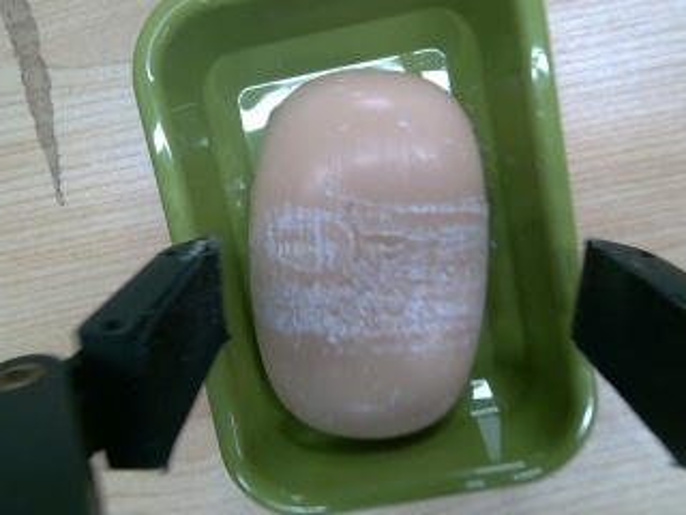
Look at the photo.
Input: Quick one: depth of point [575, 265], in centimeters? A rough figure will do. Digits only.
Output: 11
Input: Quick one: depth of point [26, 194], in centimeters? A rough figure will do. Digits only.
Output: 15
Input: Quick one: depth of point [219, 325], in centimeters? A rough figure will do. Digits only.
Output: 9
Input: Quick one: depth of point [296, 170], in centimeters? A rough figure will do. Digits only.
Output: 10
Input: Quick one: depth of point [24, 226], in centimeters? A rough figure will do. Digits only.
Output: 15
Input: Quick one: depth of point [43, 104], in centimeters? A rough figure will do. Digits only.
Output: 14
